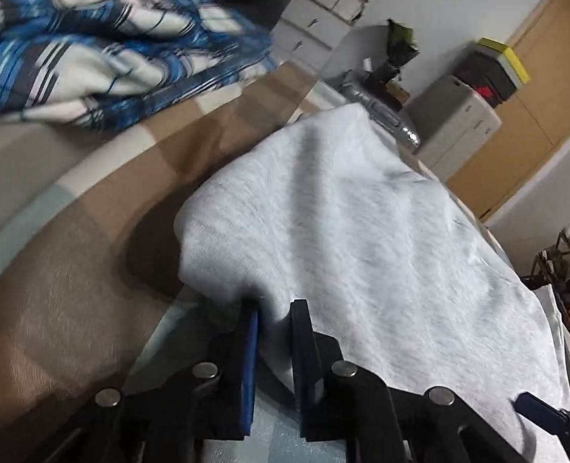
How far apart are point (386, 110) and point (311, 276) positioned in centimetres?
147.2

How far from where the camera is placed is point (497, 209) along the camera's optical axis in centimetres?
227.5

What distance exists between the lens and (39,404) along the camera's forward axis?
0.07 meters

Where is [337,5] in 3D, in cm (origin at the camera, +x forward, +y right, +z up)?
(133.4, 28.2, 117.1)

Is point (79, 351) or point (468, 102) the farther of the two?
point (468, 102)

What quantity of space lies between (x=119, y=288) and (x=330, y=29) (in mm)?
1712

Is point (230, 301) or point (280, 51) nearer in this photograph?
point (230, 301)

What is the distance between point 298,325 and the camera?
0.331 ft

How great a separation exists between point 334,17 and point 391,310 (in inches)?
65.79

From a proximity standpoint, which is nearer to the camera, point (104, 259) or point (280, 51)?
point (104, 259)

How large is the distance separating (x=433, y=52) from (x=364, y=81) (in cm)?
72.7

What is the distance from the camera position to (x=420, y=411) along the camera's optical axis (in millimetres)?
64

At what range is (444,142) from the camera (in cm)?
160.9

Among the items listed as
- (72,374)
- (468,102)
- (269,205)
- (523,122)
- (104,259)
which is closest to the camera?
(72,374)

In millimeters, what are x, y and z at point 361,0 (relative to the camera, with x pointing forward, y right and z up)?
(1306, 409, 1199)

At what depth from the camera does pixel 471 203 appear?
2.30 m

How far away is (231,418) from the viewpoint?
0.06 m

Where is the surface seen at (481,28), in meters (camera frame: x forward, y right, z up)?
(1.504, 1.326, 1.355)

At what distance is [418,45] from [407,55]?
0.756ft

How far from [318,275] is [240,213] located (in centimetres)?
5.1

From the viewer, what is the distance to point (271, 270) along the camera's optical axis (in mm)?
124

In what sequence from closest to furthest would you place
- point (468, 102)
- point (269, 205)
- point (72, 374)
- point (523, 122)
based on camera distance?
point (72, 374) → point (269, 205) → point (468, 102) → point (523, 122)

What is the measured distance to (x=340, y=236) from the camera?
188 millimetres
